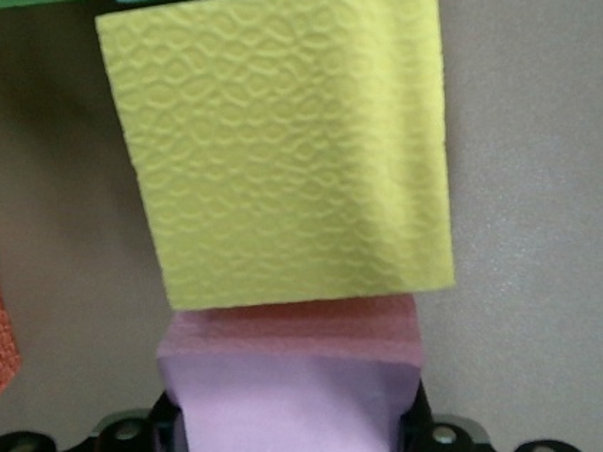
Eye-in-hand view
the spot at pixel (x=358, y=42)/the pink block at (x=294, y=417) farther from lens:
the pink block at (x=294, y=417)
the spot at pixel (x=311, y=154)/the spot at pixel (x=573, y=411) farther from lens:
the spot at pixel (x=573, y=411)
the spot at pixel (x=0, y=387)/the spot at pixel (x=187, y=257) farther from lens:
the spot at pixel (x=0, y=387)
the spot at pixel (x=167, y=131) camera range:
104mm
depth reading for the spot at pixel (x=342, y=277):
111mm
